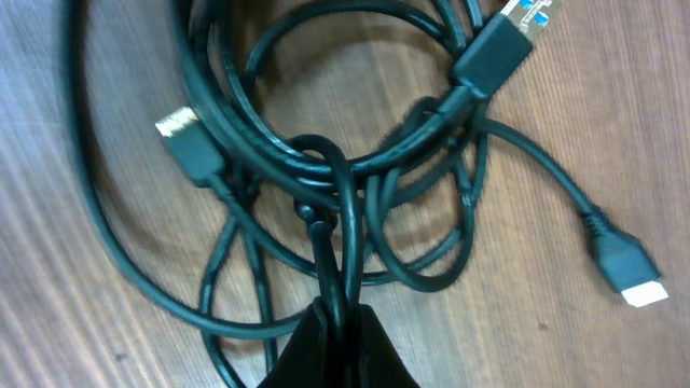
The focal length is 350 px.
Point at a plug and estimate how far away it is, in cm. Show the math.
Pixel: (619, 253)
Opposite edges: (602, 272), (642, 244)
Size in pixels = √((642 - 602)² + (272 - 244)²) = 49 px
True size ≈ 2.0 cm
Distance from the camera = focal length × true size / size in pixels = 350 × 2.0 / 49 = 14.3 cm
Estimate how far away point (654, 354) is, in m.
0.183
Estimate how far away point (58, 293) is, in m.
0.138
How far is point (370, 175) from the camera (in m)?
0.125
